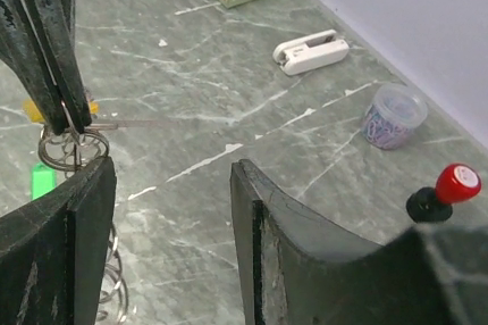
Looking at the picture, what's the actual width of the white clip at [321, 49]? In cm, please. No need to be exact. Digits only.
4
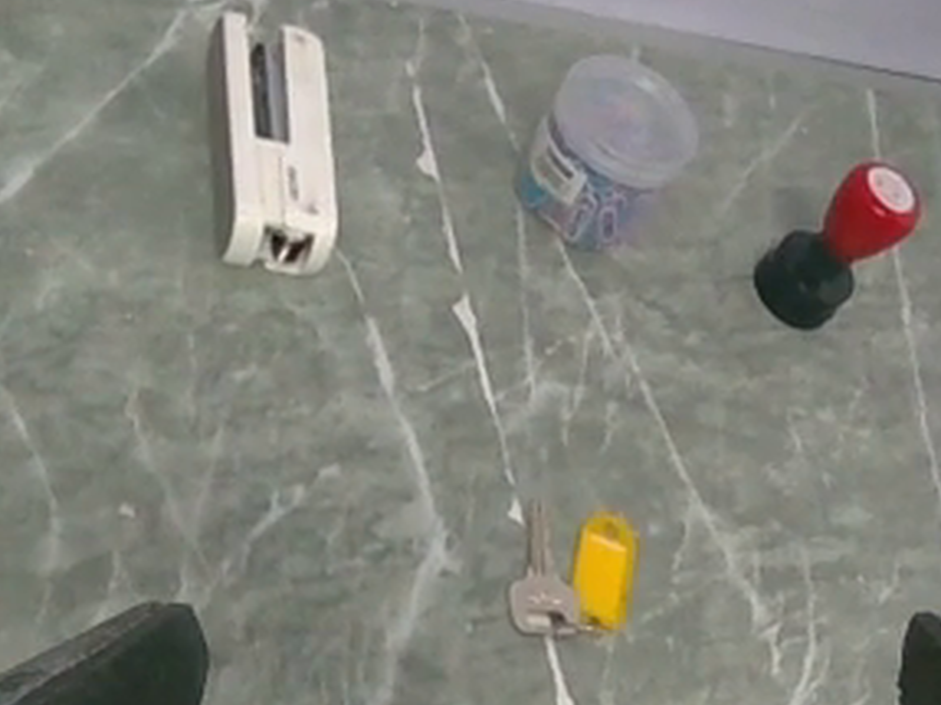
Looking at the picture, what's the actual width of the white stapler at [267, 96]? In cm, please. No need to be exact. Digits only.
4
